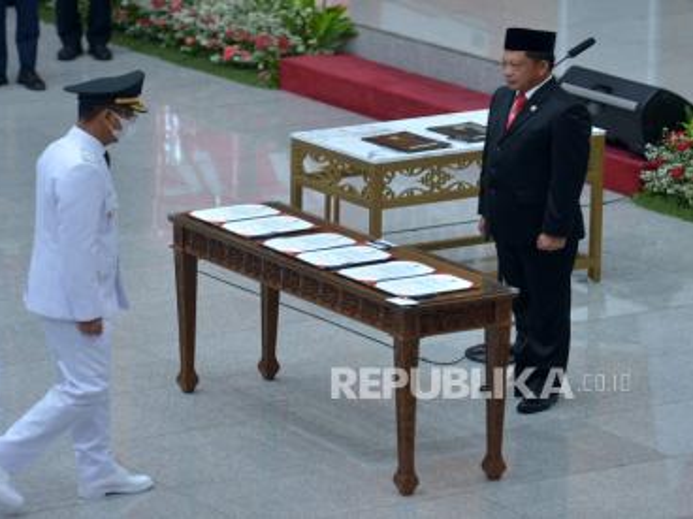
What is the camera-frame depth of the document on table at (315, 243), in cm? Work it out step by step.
Edges: (269, 248), (353, 239)
Real size across the line of sight ~ 36.5 cm
Size in the image = sqrt((353 - 269)**2 + (248 - 239)**2) = 84 px
Focal length ~ 2910 px
Depth = focal length * real size / size in the image = 2910 * 36.5 / 84 = 1264.5 cm
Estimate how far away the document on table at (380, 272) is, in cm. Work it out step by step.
Edges: (338, 272), (435, 270)
Real size across the line of sight ~ 39.4 cm
Size in the image = sqrt((435 - 338)**2 + (272 - 270)**2) = 97 px
Depth = focal length * real size / size in the image = 2910 * 39.4 / 97 = 1182.0 cm
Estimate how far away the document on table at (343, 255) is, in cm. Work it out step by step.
Edges: (304, 262), (386, 251)
Real size across the line of sight ~ 34.5 cm
Size in the image = sqrt((386 - 304)**2 + (262 - 251)**2) = 83 px
Depth = focal length * real size / size in the image = 2910 * 34.5 / 83 = 1209.6 cm
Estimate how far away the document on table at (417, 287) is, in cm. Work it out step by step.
Edges: (384, 291), (470, 280)
Real size across the line of sight ~ 34.4 cm
Size in the image = sqrt((470 - 384)**2 + (291 - 280)**2) = 87 px
Depth = focal length * real size / size in the image = 2910 * 34.4 / 87 = 1150.6 cm
